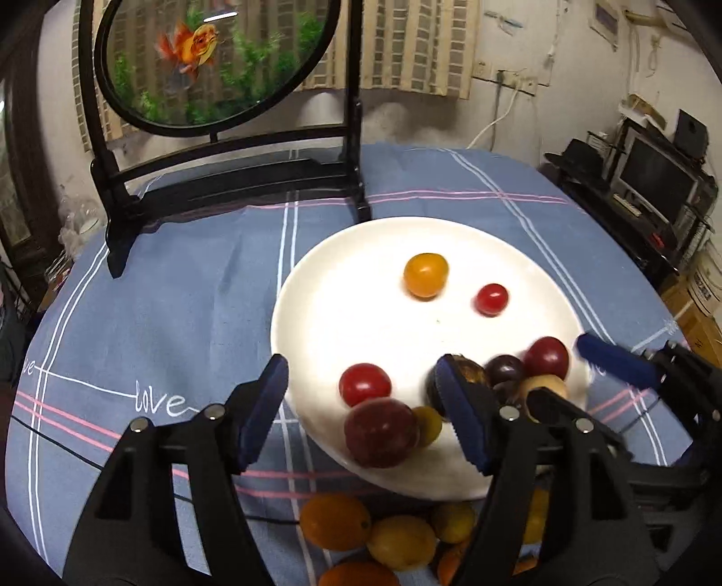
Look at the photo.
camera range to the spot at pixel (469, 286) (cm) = 25.0
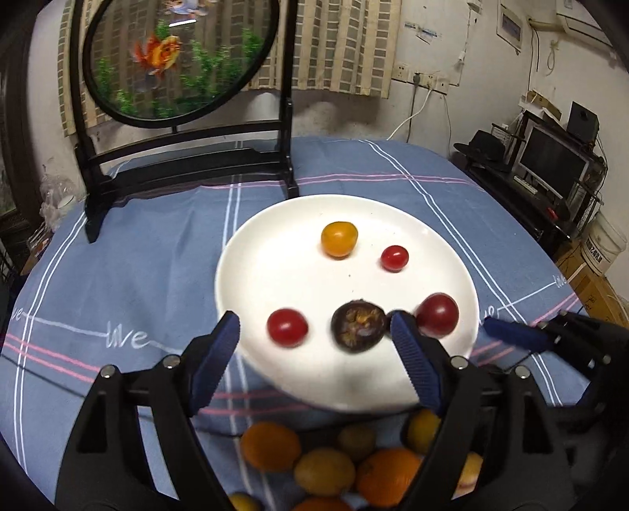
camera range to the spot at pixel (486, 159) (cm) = 87.5
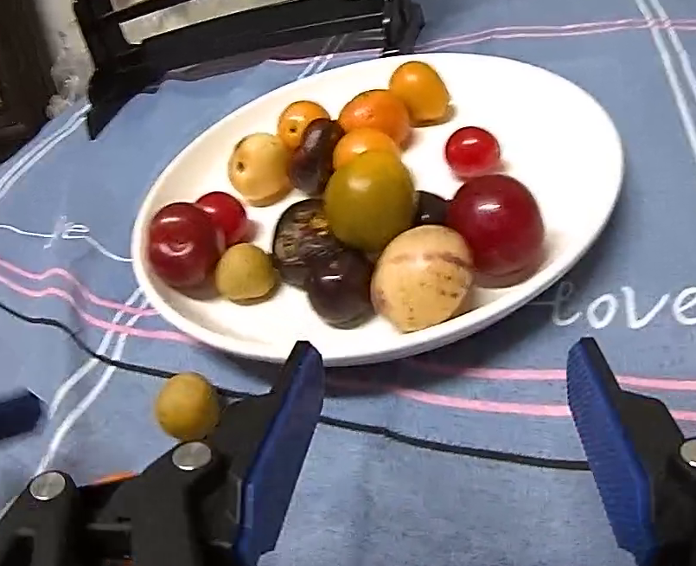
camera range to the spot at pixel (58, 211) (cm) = 39.7
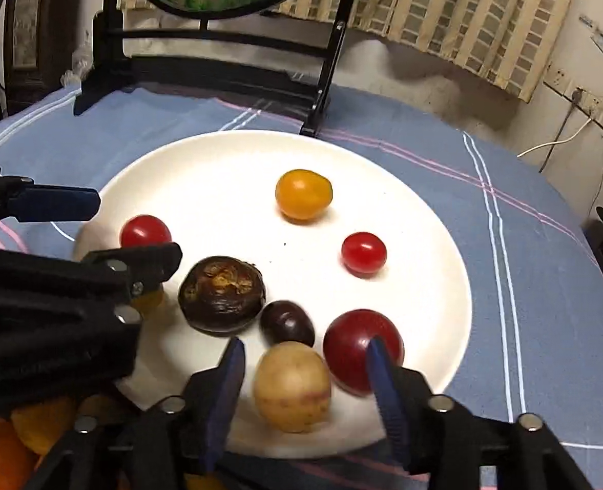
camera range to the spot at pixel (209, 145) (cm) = 25.0
